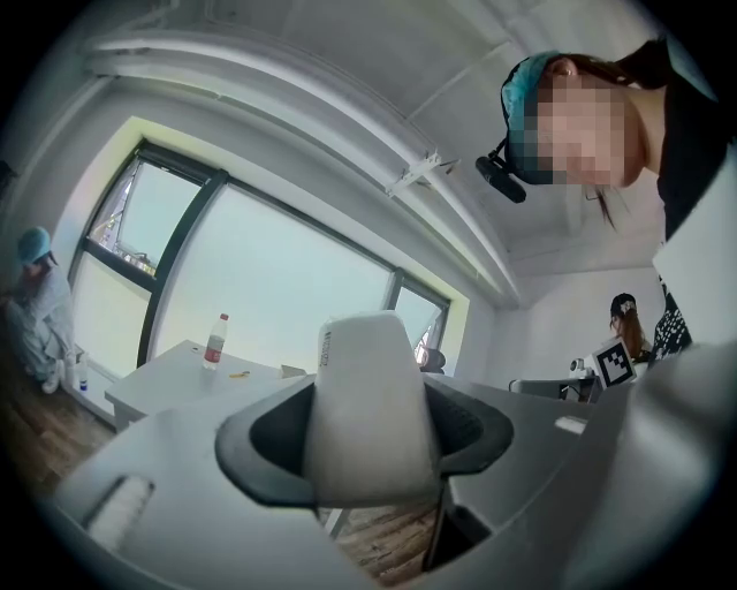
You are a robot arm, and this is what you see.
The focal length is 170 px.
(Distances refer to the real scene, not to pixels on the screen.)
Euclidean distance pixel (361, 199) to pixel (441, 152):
1.362 metres.
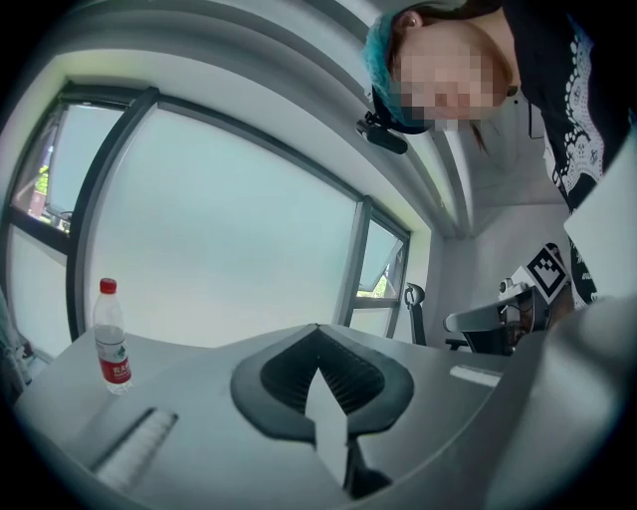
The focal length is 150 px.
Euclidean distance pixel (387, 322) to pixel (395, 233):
1.083 metres.
